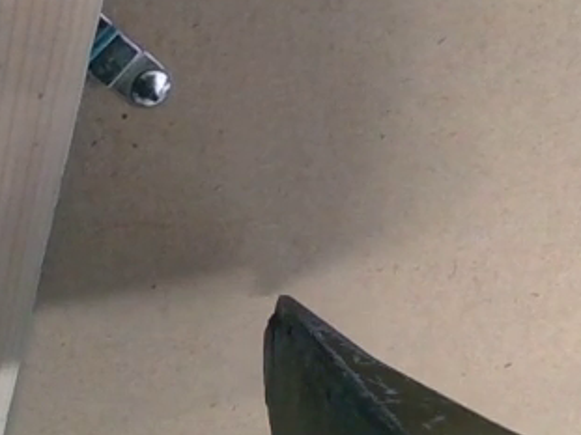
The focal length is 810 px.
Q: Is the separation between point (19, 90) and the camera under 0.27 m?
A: yes
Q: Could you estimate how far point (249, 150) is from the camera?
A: about 0.147 m
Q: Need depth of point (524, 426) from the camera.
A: about 0.236 m
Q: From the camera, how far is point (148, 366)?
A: about 0.168 m
